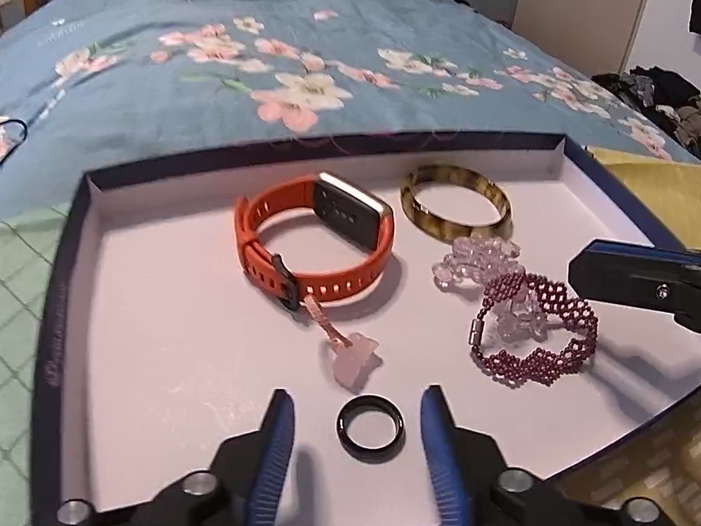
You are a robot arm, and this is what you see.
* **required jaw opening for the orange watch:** 7 cm
